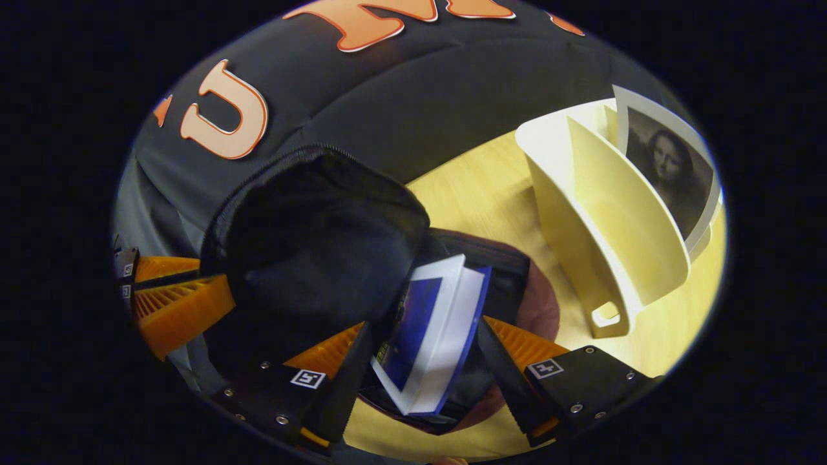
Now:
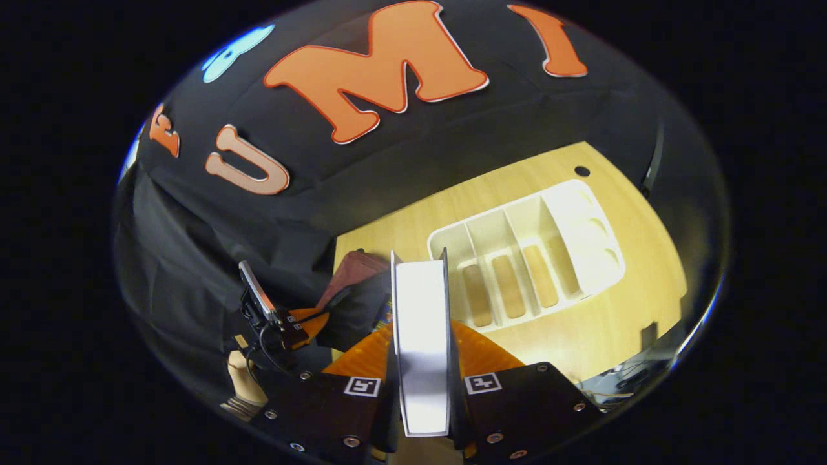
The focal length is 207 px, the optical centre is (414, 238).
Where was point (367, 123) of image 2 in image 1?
[387, 28]
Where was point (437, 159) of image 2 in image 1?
[476, 86]
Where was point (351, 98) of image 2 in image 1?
[373, 10]
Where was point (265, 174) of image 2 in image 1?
[240, 119]
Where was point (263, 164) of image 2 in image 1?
[241, 100]
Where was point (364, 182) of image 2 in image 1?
[374, 117]
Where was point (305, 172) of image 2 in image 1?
[291, 104]
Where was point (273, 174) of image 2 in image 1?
[250, 115]
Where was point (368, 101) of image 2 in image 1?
[392, 11]
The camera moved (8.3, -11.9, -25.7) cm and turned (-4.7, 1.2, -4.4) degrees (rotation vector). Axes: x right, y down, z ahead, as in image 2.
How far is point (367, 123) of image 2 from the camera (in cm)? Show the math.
Same point in image 1: (387, 28)
Lens distortion: too large to triangulate
Depth ≈ 37.6 cm
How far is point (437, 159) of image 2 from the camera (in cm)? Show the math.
Same point in image 1: (476, 86)
Lens distortion: too large to triangulate
Depth ≈ 52.6 cm
